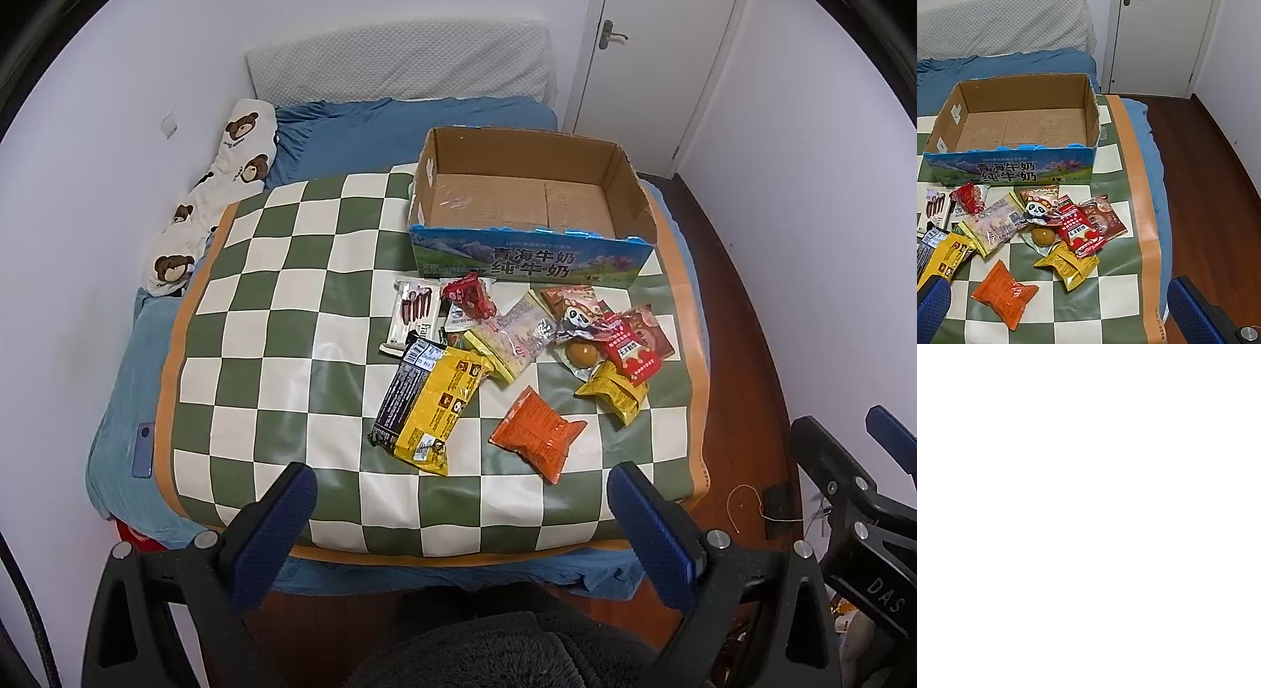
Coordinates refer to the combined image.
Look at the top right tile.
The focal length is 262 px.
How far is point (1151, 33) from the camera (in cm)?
165.5
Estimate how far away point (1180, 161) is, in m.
1.72
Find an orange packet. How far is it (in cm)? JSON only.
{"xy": [1004, 292], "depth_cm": 41.8}
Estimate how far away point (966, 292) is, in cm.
43.6
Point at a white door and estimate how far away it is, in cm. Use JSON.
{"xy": [1162, 1], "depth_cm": 140.4}
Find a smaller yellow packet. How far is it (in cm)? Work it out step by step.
Pixel: (1069, 269)
Edge pixels: (1050, 249), (1087, 277)
Size in pixels = √((1087 − 1050)² + (277 − 249)²) = 46 px
True size ≈ 8.1 cm
Depth = focal length × true size / size in pixels = 262 × 8.1 / 46 = 46.1 cm
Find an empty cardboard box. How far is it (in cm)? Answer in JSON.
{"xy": [1014, 126], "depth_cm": 63.3}
